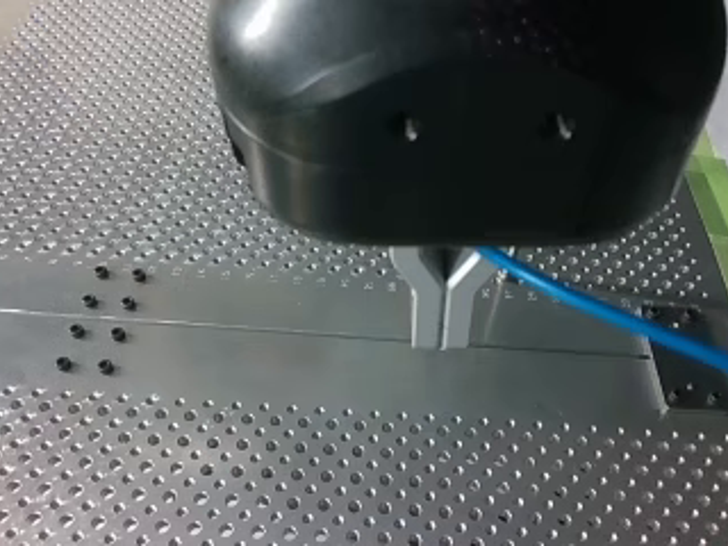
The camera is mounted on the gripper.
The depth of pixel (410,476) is 46.7 cm.
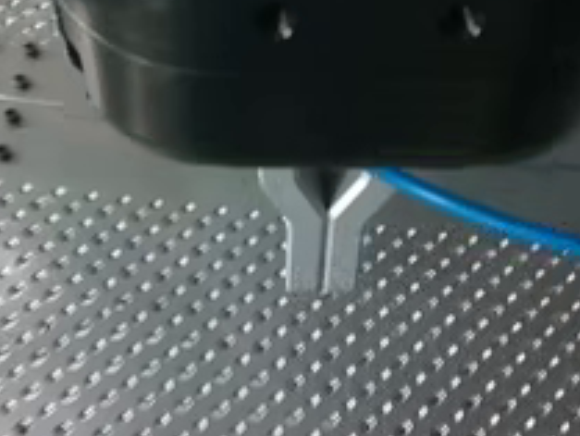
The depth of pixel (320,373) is 47.0 cm.
